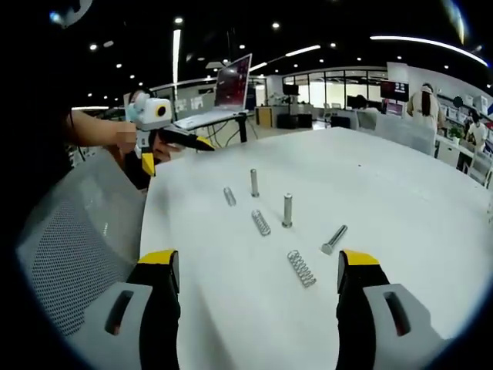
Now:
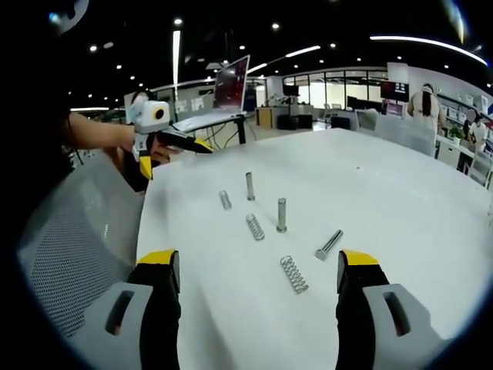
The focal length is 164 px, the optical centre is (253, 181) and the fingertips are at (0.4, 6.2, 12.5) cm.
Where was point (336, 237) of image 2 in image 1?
[340, 232]
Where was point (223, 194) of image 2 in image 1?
[227, 191]
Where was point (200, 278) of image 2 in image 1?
[200, 277]
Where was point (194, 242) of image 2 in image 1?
[197, 238]
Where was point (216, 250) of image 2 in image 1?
[221, 246]
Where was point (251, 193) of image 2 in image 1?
[255, 190]
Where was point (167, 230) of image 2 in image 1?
[169, 227]
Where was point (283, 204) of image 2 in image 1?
[289, 199]
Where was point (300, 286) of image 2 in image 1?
[308, 280]
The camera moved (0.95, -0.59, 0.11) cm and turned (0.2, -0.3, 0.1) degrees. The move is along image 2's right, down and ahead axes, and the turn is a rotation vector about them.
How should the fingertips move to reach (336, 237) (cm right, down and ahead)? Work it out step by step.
Match in image 1: (340, 232)
Lens distortion: too large to triangulate
Estimated depth ≈ 20.9 cm
Right of the camera ≈ 12.2 cm
Down from the camera ≈ 8.2 cm
Offset = (right, down, depth) − fingertips = (12.2, 8.2, 20.9) − (0.4, 6.2, 12.5) = (11.8, 2.0, 8.4) cm
Would the fingertips close on that exact spot? no
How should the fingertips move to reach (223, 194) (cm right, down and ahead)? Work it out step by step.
Match in image 1: (227, 191)
Lens distortion: small
Without the rotation = (227, 191) rotated by (-0.2, 0.3, -0.1) degrees = (228, 192)
Parallax in x = 228 − 223 = 5 px, too small to triangulate
Estimated depth ≈ 34.0 cm
Right of the camera = (x − centre x) × depth / focal length = (223 − 253) × 34.0 / 164 = -6.2 cm
Down from the camera = (y − centre y) × depth / focal length = (194 − 181) × 34.0 / 164 = 2.7 cm
Offset = (right, down, depth) − fingertips = (-6.2, 2.7, 34.0) − (0.4, 6.2, 12.5) = (-6.6, -3.5, 21.5) cm
Would the fingertips close on that exact spot? no
